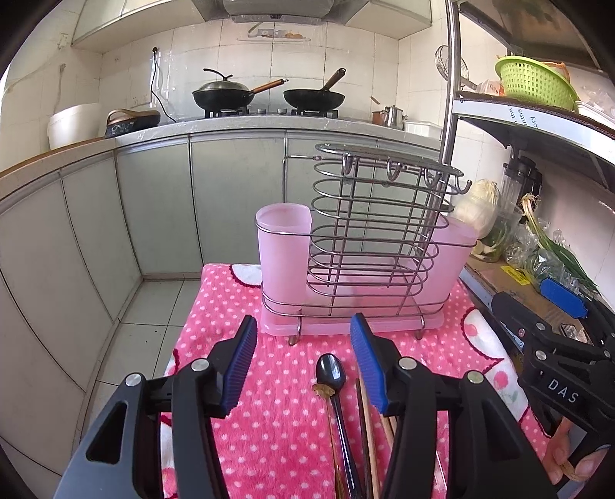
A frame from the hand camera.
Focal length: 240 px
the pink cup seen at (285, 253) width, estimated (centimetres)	5.2
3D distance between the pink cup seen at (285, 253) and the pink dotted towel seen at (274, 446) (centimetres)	20.3
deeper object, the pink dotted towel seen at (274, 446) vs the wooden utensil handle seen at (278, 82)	wooden utensil handle
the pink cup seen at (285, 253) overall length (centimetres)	13.4
